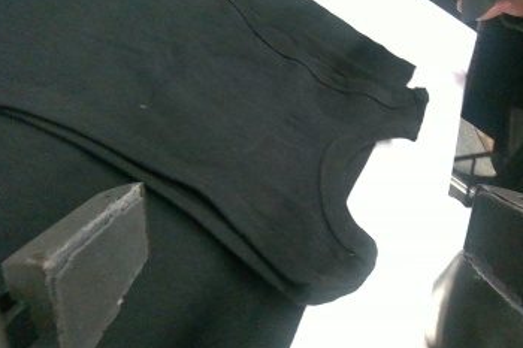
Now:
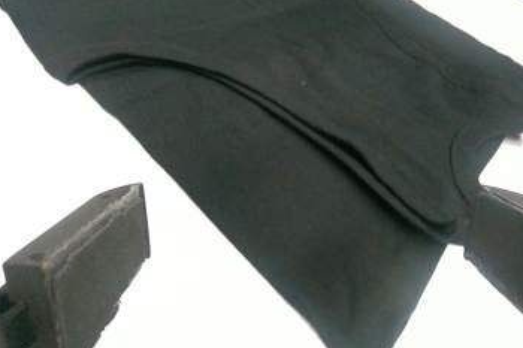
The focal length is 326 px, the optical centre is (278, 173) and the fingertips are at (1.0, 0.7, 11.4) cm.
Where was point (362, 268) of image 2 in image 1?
out of view
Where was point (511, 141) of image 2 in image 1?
[383, 143]
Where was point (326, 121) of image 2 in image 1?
[169, 158]
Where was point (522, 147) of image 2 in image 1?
[392, 148]
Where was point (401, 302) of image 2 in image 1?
out of view
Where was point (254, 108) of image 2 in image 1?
[70, 148]
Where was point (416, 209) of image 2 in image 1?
[274, 263]
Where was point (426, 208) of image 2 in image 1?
[287, 257]
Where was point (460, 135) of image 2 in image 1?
[331, 149]
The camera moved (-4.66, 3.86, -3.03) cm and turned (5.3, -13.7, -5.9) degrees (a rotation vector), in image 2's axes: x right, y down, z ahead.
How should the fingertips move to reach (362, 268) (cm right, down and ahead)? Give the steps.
In image 1: out of view, so can't triangulate
Depth ≈ 15.8 cm
Right of the camera = (x − centre x) × depth / focal length = (362 − 278) × 15.8 / 326 = 4.1 cm
Down from the camera = (y − centre y) × depth / focal length = (268 − 173) × 15.8 / 326 = 4.6 cm
Offset = (right, down, depth) − fingertips = (4.1, 4.6, 15.8) − (1.0, 0.7, 11.4) = (3.1, 3.9, 4.4) cm
Between the fingers? no
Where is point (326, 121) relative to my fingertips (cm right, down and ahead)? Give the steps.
In image 1: (169, 158)
Lens distortion: small
Corrected for the turn = (169, 158) rotated by (-5.3, 13.7, 5.9) degrees = (251, 182)
Disparity in x = 251 − 326 = -75 px
Pixels from centre = 251 − 278 = -27 px
Depth = (focal length × move right − pixels from centre × move ahead) / disparity = (326 × (-4.66) − (-27) × (-3.03)) / (-75) = (-1519.16 − 81.81) / (-75) = -1600.97 / (-75) = 21.3 cm
Right of the camera = (x − centre x) × depth / focal length = (326 − 278) × 21.3 / 326 = 3.1 cm
Down from the camera = (y − centre y) × depth / focal length = (121 − 173) × 21.3 / 326 = -3.4 cm
Offset = (right, down, depth) − fingertips = (3.1, -3.4, 21.3) − (1.0, 0.7, 11.4) = (2.1, -4.1, 9.9) cm
Between the fingers? no
